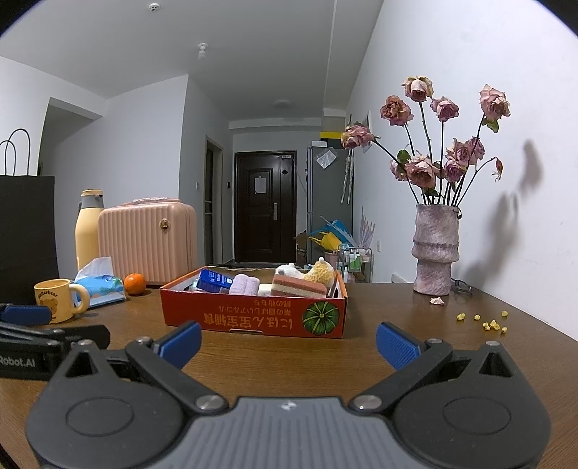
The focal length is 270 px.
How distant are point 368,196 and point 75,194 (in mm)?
3757

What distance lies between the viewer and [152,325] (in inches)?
17.78

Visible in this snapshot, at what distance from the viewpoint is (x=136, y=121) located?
262.3cm

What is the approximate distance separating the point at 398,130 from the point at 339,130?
2445 mm

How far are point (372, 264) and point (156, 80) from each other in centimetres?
331.9

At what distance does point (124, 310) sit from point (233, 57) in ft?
9.74

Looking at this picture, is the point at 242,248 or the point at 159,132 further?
the point at 242,248

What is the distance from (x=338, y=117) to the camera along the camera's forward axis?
11.623 feet

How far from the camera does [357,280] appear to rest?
2.27 meters

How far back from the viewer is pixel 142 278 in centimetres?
64.3

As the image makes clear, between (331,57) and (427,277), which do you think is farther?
(331,57)

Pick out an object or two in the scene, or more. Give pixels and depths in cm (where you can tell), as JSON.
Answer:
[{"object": "yellow knitted toy", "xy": [320, 272], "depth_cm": 56.7}, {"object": "blue carton", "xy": [214, 279], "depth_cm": 52.1}, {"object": "black bag", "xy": [25, 231]}, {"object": "lilac rolled cloth", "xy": [245, 284], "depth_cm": 51.5}, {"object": "layered pink sponge", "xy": [297, 286], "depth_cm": 47.3}, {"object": "shallow red cardboard box", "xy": [252, 314], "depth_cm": 43.2}]

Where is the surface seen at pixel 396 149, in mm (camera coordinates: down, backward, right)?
(-703, -1505, 676)

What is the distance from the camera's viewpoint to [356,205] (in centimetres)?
292.7

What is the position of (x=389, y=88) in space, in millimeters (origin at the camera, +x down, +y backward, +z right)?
(-1176, -1475, 680)

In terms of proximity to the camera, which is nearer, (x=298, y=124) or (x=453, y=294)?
(x=453, y=294)

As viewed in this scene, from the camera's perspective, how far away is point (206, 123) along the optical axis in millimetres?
3367

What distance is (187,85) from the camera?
2.55 meters
